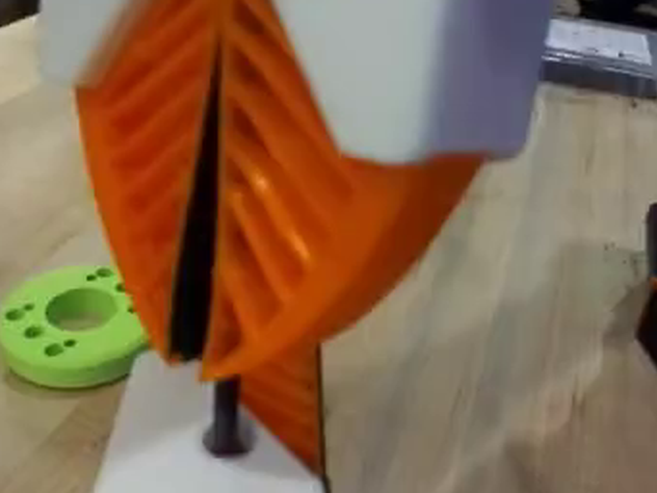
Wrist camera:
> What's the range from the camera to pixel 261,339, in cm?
About 13 cm
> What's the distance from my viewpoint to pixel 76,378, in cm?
About 36 cm
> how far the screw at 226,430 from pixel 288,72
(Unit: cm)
About 8 cm
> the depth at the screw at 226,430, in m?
About 0.16 m
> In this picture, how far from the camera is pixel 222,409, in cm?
About 16 cm
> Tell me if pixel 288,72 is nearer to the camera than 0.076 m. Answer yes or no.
No
